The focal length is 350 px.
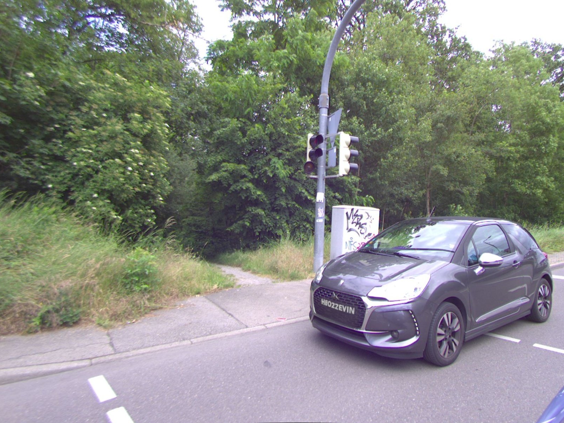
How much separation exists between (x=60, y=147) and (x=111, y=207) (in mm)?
1580

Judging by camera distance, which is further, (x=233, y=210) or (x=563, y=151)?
(x=563, y=151)

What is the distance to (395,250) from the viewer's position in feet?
14.1

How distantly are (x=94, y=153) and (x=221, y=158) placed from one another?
4.29 m

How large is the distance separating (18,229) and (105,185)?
2121 mm

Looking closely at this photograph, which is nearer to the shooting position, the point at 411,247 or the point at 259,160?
the point at 411,247

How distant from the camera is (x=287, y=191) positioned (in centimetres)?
1183

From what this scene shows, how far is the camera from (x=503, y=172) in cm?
2474

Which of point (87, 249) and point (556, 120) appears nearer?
point (87, 249)

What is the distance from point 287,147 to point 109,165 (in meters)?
6.23

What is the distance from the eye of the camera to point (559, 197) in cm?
2443

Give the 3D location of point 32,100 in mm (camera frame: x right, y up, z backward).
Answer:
(-4708, 2021, -6848)

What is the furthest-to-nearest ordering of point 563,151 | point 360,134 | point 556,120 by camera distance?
point 563,151
point 556,120
point 360,134

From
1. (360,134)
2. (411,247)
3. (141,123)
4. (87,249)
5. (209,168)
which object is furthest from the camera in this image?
(209,168)

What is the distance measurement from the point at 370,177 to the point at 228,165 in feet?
20.0

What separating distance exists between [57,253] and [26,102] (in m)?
3.53

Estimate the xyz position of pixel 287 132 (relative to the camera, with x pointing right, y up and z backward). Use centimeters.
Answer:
(19, 265, -1221)

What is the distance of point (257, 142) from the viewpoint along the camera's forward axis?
11629 mm

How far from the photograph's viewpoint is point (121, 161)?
7504 millimetres

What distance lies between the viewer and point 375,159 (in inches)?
600

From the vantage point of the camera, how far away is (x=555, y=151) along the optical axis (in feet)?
70.4

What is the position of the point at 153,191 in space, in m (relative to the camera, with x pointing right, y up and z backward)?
(-2.98, 0.44, -8.30)

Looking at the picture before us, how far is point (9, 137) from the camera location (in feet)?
25.2
